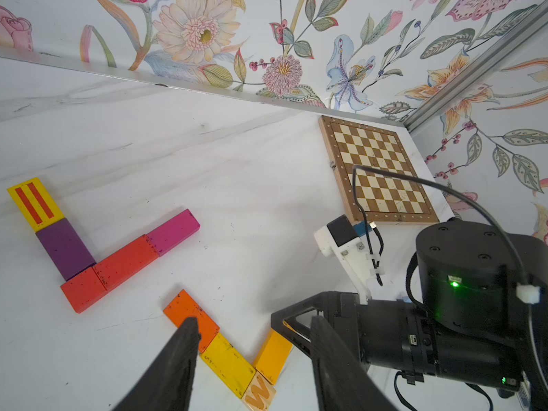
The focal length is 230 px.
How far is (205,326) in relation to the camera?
0.253 meters

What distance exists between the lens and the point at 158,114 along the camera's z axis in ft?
1.171

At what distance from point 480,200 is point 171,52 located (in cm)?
77.6

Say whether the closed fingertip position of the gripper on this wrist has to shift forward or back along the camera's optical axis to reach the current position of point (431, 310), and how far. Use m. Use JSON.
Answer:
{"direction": "forward", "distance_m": 0.091}

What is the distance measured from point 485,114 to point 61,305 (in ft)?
2.914

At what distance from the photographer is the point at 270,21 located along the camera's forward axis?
0.404 metres

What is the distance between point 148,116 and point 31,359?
0.306 metres

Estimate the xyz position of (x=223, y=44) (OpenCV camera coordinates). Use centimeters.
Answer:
(-9.3, -27.6, 40.9)

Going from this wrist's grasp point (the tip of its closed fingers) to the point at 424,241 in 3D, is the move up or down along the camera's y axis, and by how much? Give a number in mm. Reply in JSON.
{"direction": "up", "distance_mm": 22}

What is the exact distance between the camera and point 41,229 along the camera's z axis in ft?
0.727

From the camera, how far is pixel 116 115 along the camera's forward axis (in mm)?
325

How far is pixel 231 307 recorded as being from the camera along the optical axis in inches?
11.32

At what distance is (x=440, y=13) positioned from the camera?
48.1 centimetres

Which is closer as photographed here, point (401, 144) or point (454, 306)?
point (454, 306)

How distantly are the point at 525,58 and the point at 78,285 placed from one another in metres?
0.904

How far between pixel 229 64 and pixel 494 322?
19.32 inches

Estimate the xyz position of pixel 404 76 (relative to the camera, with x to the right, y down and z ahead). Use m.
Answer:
(0.328, -0.306, 0.607)

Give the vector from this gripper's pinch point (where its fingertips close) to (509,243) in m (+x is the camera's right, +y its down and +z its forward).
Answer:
(0.157, -0.026, 0.064)

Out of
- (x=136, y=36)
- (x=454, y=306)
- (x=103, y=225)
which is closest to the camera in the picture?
(x=454, y=306)

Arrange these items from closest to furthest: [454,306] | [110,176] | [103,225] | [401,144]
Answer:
[454,306] → [103,225] → [110,176] → [401,144]

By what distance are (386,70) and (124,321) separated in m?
0.689

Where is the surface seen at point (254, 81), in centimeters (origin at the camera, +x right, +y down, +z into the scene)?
(-4.4, -25.0, 48.9)

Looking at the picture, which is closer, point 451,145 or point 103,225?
point 103,225

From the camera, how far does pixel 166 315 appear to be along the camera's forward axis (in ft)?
0.799

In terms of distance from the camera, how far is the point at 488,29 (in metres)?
0.534

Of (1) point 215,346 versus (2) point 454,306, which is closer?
(2) point 454,306

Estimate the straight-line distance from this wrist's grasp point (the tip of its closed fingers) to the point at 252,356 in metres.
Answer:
0.217
